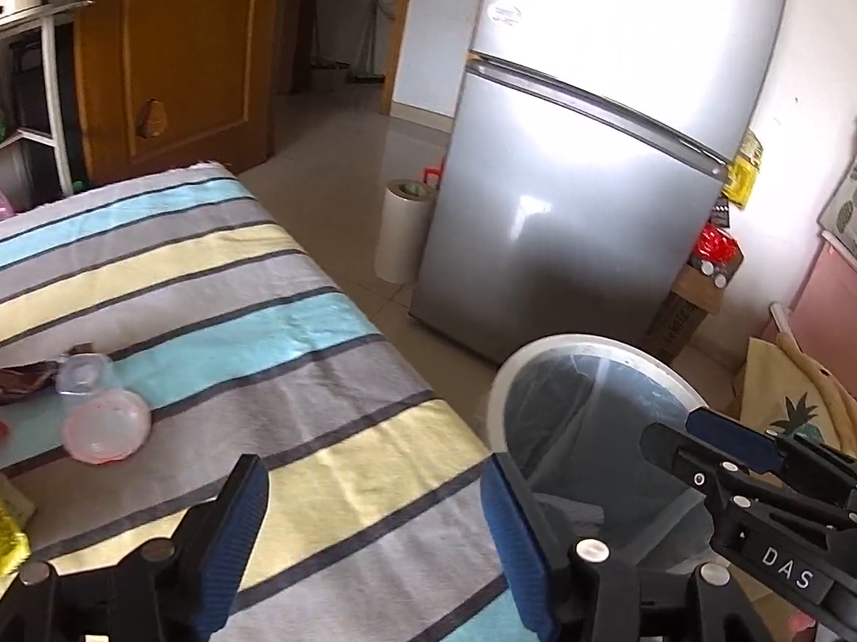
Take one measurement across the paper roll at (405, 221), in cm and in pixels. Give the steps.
Physical size ≈ 27.2 cm
Endpoints: (396, 283), (412, 180)
Size in the image = √((412 - 396)² + (283 - 180)²) = 104 px
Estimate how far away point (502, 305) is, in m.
0.878
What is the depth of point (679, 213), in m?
0.581
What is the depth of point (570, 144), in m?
0.622
